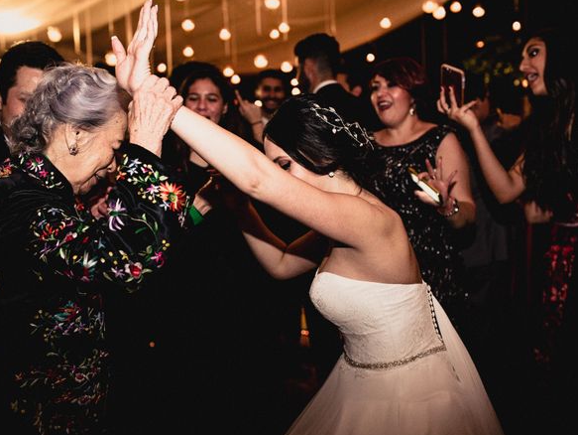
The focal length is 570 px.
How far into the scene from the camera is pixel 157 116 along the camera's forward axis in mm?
1252

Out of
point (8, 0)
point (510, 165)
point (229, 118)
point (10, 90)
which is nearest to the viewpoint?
point (10, 90)

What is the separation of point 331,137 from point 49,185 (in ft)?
2.67

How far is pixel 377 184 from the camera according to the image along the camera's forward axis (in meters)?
2.93

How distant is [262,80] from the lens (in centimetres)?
442

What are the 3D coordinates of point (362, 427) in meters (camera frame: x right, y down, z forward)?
(0.21, 0.60, 1.64)

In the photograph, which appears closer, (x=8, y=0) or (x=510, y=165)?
(x=510, y=165)

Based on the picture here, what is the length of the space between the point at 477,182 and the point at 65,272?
115 inches

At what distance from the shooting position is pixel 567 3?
5.83 m

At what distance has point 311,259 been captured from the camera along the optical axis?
2.15 meters

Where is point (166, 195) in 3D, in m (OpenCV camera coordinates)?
(-0.27, -0.05, 1.24)

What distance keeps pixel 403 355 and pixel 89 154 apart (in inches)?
42.1

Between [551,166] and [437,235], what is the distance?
2.16 ft

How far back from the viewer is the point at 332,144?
5.78 feet

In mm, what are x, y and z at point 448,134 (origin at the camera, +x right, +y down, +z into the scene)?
(800, -415, 2876)

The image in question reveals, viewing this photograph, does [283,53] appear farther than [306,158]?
Yes

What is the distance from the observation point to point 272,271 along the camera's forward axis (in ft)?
7.00

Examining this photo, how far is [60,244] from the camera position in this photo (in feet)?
4.04

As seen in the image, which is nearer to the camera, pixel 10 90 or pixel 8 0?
pixel 10 90

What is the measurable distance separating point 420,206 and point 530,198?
65 cm

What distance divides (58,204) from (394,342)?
1031mm

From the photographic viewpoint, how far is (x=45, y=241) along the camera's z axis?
49.2 inches

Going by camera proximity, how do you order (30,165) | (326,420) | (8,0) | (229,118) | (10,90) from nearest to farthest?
(30,165) < (326,420) < (10,90) < (229,118) < (8,0)
